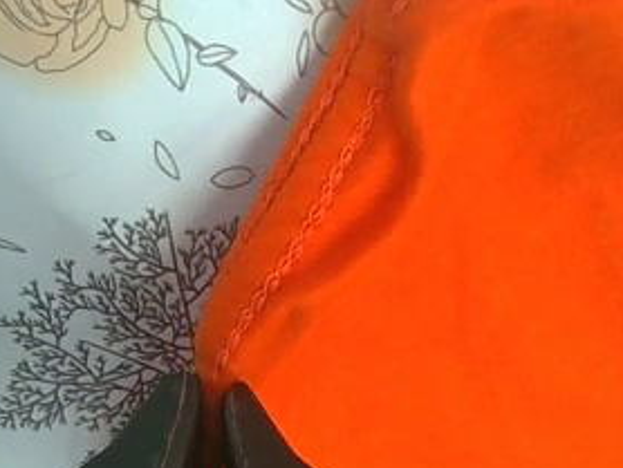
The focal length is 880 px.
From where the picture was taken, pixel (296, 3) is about 0.15 meters away.
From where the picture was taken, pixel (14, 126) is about 0.14 meters away.
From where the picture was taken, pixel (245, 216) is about 0.16 meters away.
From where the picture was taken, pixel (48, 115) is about 0.14 meters away.
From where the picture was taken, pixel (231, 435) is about 0.12 meters away.
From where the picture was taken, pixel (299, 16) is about 0.15 meters away.
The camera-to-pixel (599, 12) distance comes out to 0.15 meters.
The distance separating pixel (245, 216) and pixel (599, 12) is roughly 0.07 meters.
